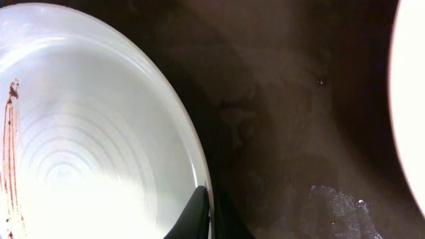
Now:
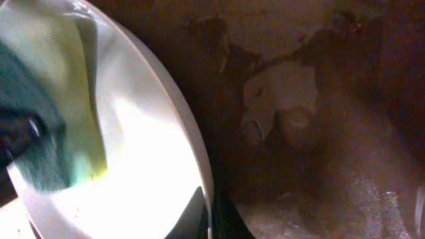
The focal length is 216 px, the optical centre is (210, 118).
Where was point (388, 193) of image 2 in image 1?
[360, 202]
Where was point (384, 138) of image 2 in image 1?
[350, 158]
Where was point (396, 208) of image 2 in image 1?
[367, 214]
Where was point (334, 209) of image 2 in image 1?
[322, 225]
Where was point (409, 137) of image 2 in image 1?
[365, 156]
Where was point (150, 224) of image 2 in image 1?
out of view
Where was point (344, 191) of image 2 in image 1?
[328, 207]
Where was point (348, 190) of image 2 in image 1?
[331, 205]
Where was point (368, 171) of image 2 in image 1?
[343, 186]
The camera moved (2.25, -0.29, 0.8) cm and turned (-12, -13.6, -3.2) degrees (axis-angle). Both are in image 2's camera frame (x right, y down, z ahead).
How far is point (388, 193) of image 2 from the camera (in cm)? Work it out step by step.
Same point in image 1: (360, 202)
Lens distortion: small
Corrected for the turn = (360, 202) rotated by (12, 13.6, 3.2) degrees = (433, 176)
Parallax in x = 433 - 388 = 45 px
Pixels from centre = 433 - 210 = 223 px
Depth = (focal length * move right - pixels from centre * move ahead) / parallax = (216 * 2.25 - 223 * 0.8) / 45 = (486 - 178.4) / 45 = 307.6 / 45 = 6.8 cm
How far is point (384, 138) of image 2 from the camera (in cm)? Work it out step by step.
Same point in image 1: (350, 158)
Lens distortion: small
Corrected for the turn = (350, 158) rotated by (12, 13.6, 3.2) degrees = (431, 127)
Parallax in x = 431 - 384 = 47 px
Pixels from centre = 431 - 210 = 221 px
Depth = (focal length * move right - pixels from centre * move ahead) / parallax = (216 * 2.25 - 221 * 0.8) / 47 = (486 - 176.8) / 47 = 309.2 / 47 = 6.6 cm
